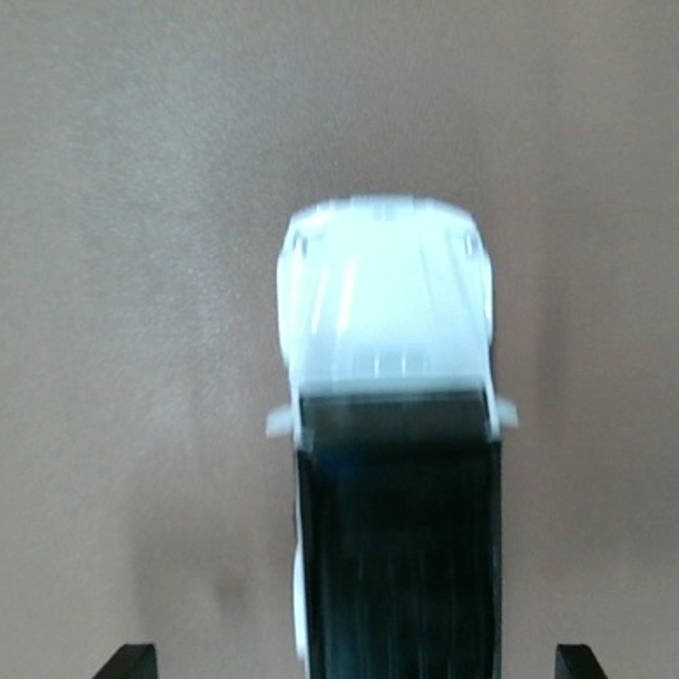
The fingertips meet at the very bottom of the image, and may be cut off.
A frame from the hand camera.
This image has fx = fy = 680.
the jeep seen at 392,463 fingertip range (meters) = 0.06
